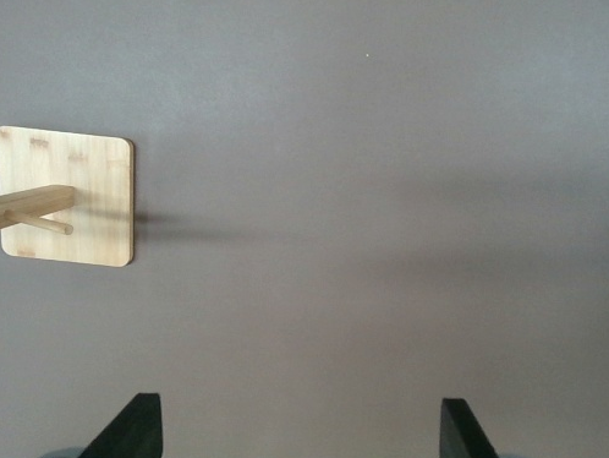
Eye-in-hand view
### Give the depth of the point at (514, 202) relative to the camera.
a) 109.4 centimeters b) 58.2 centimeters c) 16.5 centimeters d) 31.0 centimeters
b) 58.2 centimeters

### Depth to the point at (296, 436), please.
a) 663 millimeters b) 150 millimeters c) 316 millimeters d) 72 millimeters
a) 663 millimeters

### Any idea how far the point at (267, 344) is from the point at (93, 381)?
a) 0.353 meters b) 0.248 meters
b) 0.248 meters

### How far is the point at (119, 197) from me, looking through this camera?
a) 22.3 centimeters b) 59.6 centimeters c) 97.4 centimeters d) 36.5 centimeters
b) 59.6 centimeters

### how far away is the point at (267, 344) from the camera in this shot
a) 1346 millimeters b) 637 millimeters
b) 637 millimeters

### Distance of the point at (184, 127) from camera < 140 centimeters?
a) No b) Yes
b) Yes

